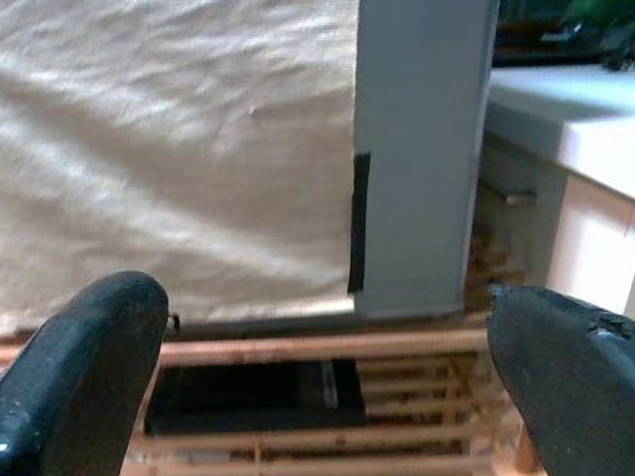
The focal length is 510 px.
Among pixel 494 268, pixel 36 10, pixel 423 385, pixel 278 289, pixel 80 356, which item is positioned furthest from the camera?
pixel 423 385

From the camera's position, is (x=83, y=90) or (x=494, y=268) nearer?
(x=83, y=90)

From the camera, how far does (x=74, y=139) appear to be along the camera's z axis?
346 millimetres

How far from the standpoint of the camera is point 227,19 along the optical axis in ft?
1.030

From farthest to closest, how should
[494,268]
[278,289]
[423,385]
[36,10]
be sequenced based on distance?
[423,385]
[494,268]
[278,289]
[36,10]

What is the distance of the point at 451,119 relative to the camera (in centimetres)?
35.9

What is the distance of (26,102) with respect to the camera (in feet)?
1.101

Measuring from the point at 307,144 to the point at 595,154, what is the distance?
0.224m

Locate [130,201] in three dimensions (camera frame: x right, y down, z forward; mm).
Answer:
(-137, -27, 363)

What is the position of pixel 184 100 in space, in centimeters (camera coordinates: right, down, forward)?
(-8.9, -9.2, 33.4)

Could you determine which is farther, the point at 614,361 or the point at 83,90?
the point at 83,90

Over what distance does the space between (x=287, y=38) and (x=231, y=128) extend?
0.226ft

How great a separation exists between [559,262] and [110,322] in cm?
46.2

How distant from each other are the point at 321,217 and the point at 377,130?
0.243ft

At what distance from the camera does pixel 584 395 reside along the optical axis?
7.5 cm

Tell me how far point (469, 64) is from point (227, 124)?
0.551ft

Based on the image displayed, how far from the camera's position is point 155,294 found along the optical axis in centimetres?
9.5

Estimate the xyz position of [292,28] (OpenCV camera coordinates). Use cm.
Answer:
(-1.6, -13.0, 31.5)

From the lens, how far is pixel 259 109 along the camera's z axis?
1.103 feet

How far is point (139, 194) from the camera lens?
0.362 meters

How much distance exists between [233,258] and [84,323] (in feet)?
1.030

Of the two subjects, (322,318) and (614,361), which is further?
(322,318)

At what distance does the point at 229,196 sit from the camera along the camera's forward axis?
0.365 metres
